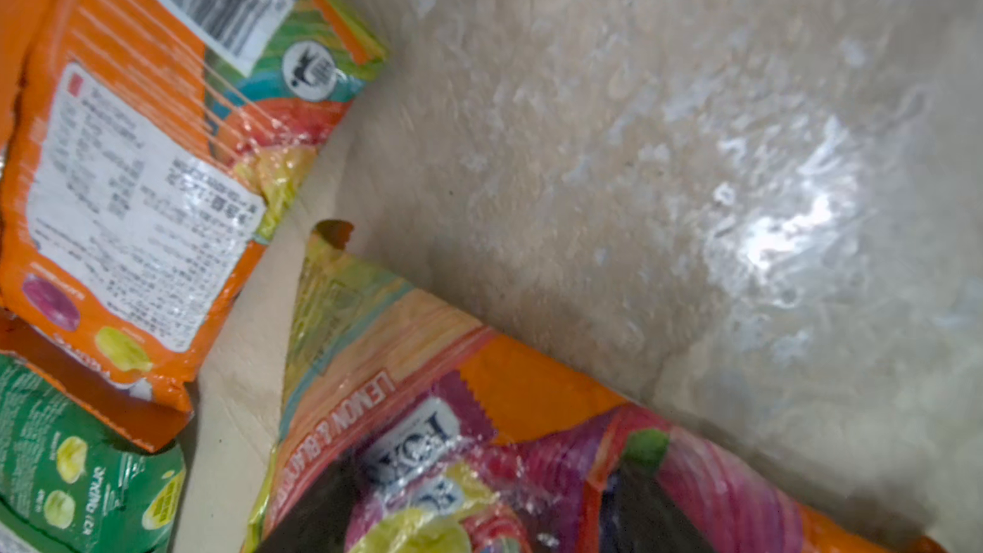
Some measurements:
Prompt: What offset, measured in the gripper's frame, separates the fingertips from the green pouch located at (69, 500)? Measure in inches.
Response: Reaching the green pouch located at (69, 500) means the fingers travel 5.6 in to the left, 2.1 in down and 1.4 in forward.

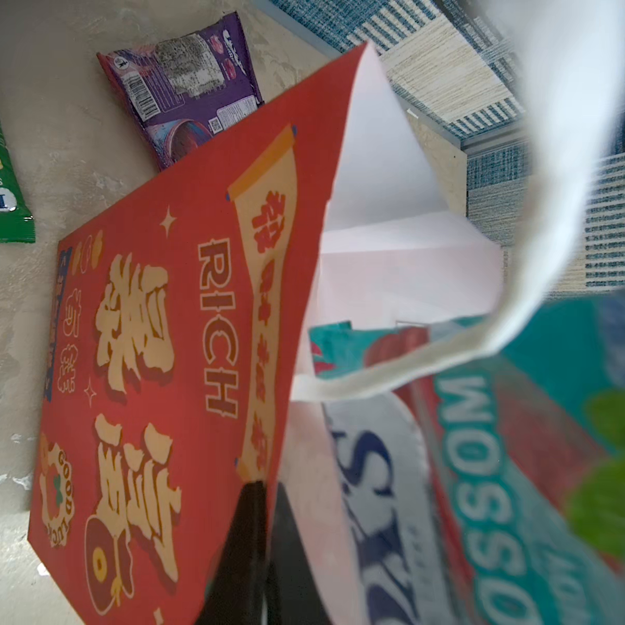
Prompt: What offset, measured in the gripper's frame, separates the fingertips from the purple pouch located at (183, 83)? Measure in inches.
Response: Reaching the purple pouch located at (183, 83) means the fingers travel 2.7 in to the left, 4.4 in up and 12.2 in forward.

